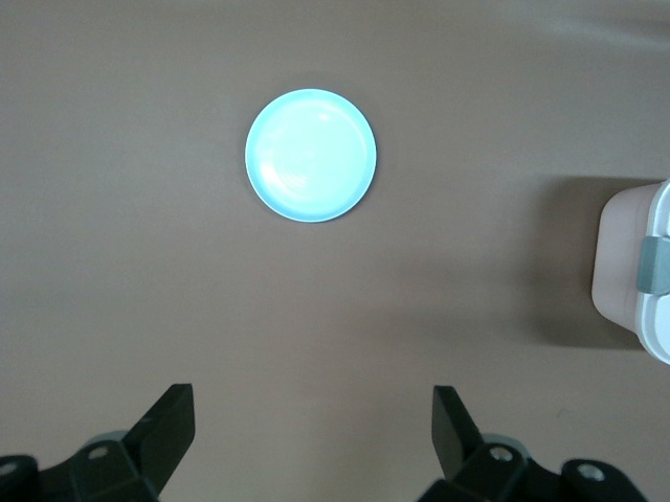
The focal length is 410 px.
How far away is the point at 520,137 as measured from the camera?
585 mm

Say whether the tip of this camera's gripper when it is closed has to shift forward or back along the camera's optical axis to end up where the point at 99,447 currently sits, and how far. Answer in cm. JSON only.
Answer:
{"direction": "back", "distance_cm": 5.8}

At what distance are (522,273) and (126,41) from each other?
0.669m

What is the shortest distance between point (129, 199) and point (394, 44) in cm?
44.5

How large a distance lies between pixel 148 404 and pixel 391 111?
0.580 metres

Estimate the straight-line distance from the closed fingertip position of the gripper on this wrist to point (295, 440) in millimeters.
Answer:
528

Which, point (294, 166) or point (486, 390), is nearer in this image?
point (294, 166)

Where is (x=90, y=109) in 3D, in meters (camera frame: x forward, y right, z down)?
(0.583, -0.359, -0.212)

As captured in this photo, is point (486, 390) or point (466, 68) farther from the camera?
point (486, 390)

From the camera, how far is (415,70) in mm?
576

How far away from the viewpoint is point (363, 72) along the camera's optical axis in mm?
577

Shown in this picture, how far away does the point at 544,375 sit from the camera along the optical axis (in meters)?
0.623

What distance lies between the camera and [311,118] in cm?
57.4

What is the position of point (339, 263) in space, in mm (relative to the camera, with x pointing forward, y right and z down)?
(606, 2, 11)

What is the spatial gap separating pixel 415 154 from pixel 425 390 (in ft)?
1.178

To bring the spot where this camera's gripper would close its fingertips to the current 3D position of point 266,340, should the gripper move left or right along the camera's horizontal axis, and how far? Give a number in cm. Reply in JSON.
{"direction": "left", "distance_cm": 9.9}

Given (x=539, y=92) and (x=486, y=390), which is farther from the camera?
(x=486, y=390)

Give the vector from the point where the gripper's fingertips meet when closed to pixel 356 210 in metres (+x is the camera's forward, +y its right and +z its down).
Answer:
(0.433, 0.037, -0.128)

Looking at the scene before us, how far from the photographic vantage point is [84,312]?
2.020ft

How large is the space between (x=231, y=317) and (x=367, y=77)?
1.328 ft

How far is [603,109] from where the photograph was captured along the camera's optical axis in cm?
58.0

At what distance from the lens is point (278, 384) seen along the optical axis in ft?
2.055

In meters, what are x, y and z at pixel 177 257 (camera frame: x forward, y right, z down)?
(0.606, -0.241, 0.003)

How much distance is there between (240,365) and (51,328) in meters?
0.295

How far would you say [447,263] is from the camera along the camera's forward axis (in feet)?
1.985
